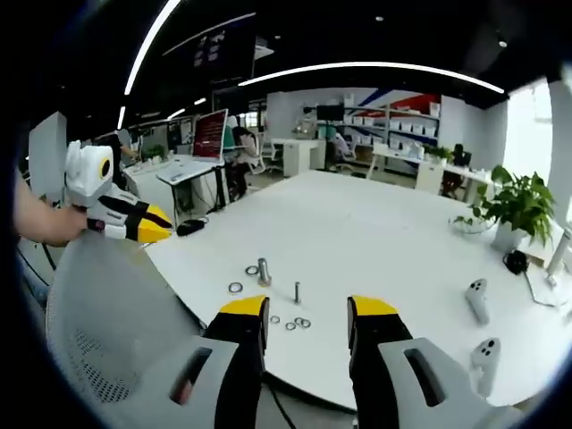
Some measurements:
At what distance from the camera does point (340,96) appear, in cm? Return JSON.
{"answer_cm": 483.6}
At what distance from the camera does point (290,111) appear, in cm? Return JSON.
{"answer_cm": 541.4}
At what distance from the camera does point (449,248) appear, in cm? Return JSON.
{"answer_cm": 49.3}
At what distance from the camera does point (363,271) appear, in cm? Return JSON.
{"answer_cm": 43.4}
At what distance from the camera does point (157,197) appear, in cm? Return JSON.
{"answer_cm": 169.0}
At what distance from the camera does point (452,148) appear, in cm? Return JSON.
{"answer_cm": 349.3}
